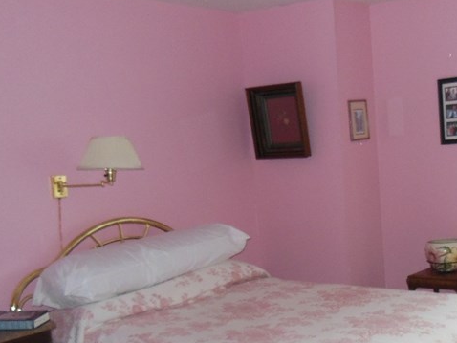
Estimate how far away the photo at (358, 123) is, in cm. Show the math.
Edge pixels: (357, 99), (360, 141)
True span ≈ 28.4 cm
Span in the image = √((360 - 357)² + (141 - 99)²) = 42 px
Focal length ≈ 710 px
Depth = focal length · true span / span in the image = 710 · 28.4 / 42 = 480.1 cm
